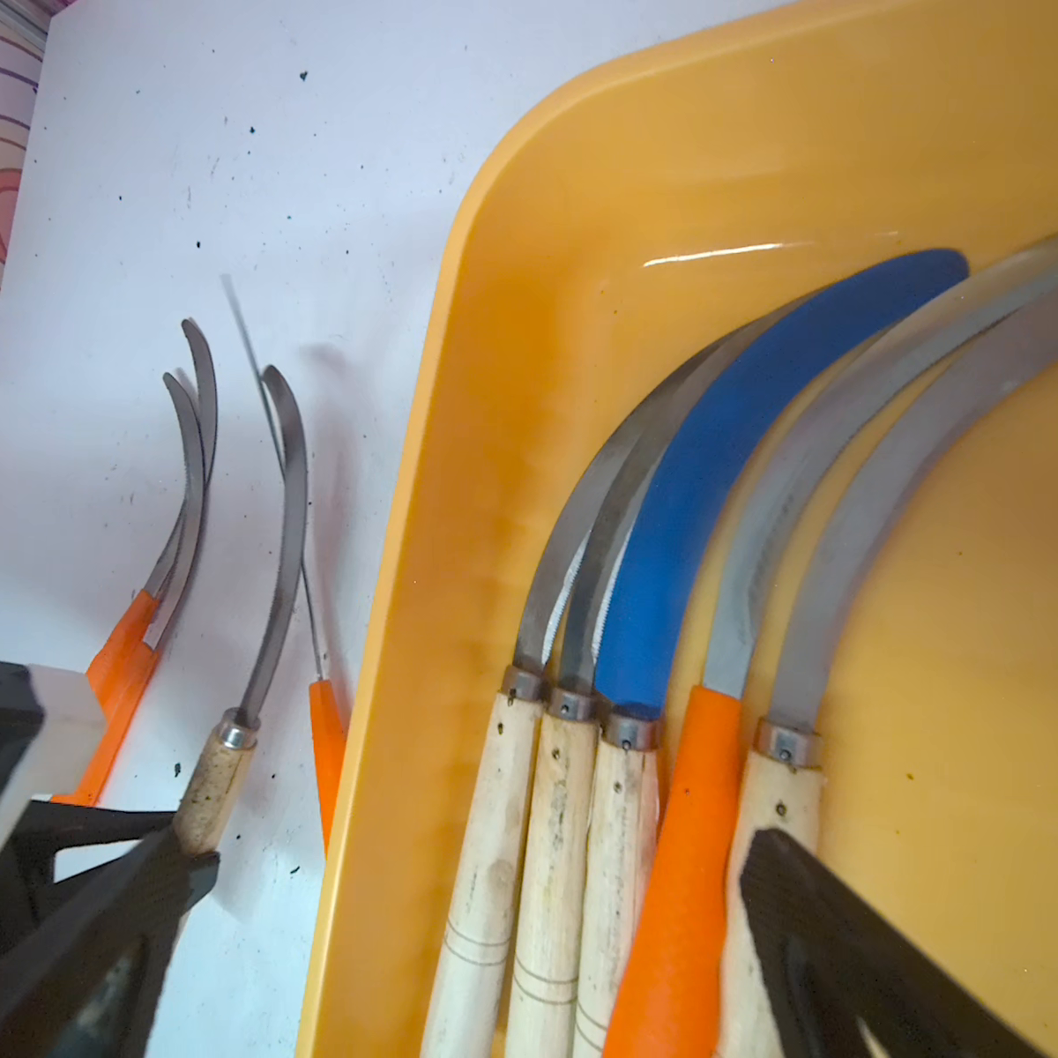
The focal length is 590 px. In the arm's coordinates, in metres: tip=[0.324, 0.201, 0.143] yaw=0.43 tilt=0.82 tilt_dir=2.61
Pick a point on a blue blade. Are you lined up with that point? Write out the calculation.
Blue blade: pixel (731, 477)
Spot straight below the gripper: (656, 759)
Error right in the picture ≈ 0.027 m
Error up in the picture ≈ 0.085 m
Picture right, in the arm's axes = (cos(yaw), sin(yaw)) = (cos(0.43), sin(0.43)) = (0.909, 0.417)
Picture up, in the arm's axes = (-sin(yaw), cos(yaw)) = (-0.417, 0.909)
Move = error right × picture right + error up × picture up = 0.027 × (0.909, 0.417) + 0.085 × (-0.417, 0.909) = (-0.011, 0.089) m
New position = tip + move = (0.324, 0.201) + (-0.011, 0.089) = (0.313, 0.290) m
Length of the move = √((-0.011)² + 0.089²) = 0.090 m
Lined up (within 0.02 m)? 0.090 ≥ 0.02, so no
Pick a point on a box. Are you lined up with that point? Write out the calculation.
Box: pixel (438, 366)
Spot straight below the gripper: (656, 759)
Error right in the picture ≈ -0.050 m
Error up in the picture ≈ 0.114 m
Picture right, in the arm's axes = (cos(yaw), sin(yaw)) = (cos(0.43), sin(0.43)) = (0.909, 0.417)
Picture up, in the arm's axes = (-sin(yaw), cos(yaw)) = (-0.417, 0.909)
Move = error right × picture right + error up × picture up = -0.050 × (0.909, 0.417) + 0.114 × (-0.417, 0.909) = (-0.093, 0.083) m
New position = tip + move = (0.324, 0.201) + (-0.093, 0.083) = (0.231, 0.284) m
Length of the move = √((-0.093)² + 0.083²) = 0.125 m
Lined up (within 0.02 m)? 0.125 ≥ 0.02, so no
